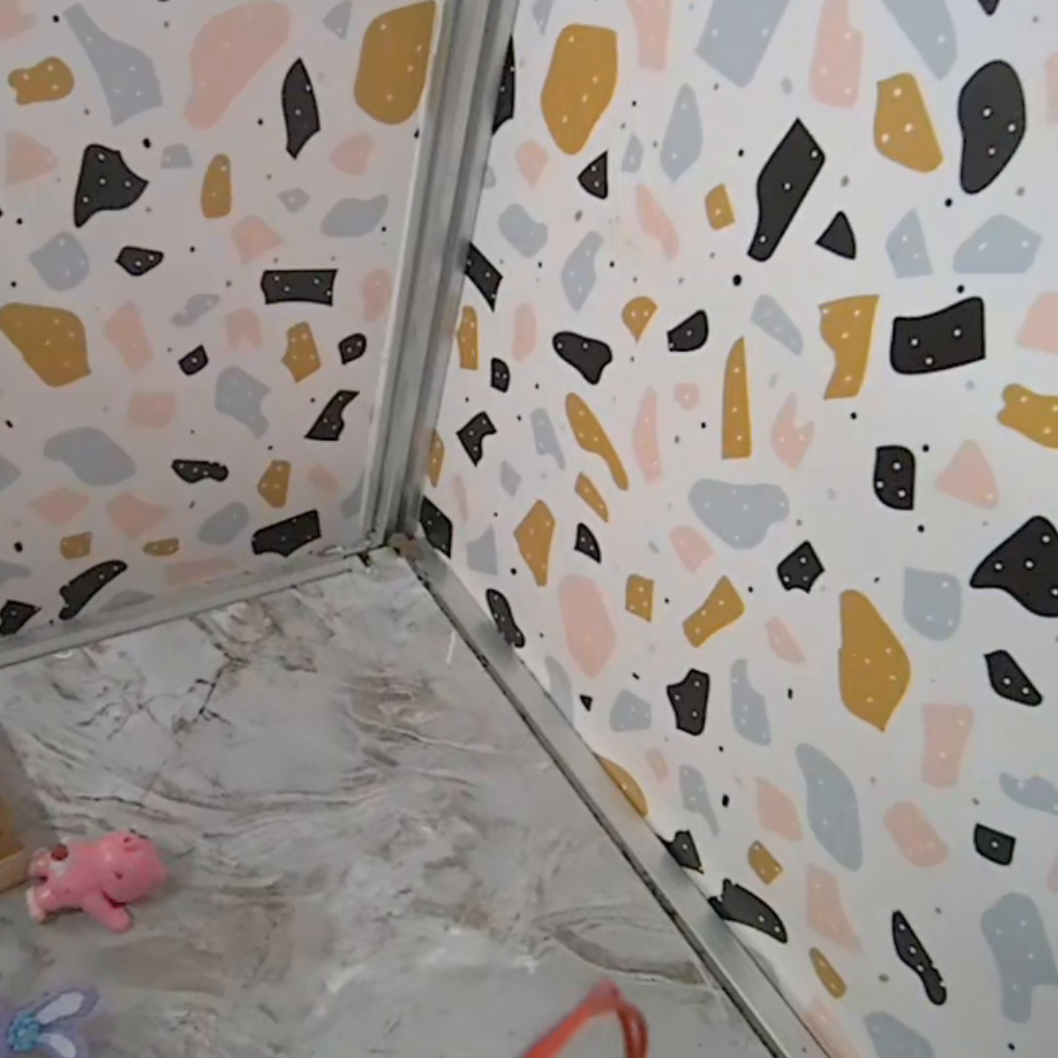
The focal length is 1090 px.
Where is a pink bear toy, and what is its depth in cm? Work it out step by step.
Location: (93, 877)
Endpoints: (31, 880), (164, 880)
Size in the image = 164 - 31 = 133 px
Real size ≈ 6.6 cm
Distance = focal length * real size / size in the image = 1090 * 6.6 / 133 = 54.1 cm
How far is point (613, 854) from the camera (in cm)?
64.4
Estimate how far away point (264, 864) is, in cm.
59.9
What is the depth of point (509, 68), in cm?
63.6
